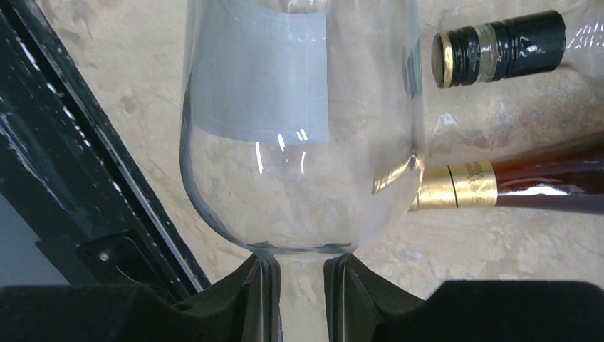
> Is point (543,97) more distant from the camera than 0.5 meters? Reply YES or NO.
NO
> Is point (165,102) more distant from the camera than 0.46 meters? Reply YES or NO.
NO
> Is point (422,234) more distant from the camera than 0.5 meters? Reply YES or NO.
NO
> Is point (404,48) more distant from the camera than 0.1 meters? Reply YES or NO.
YES
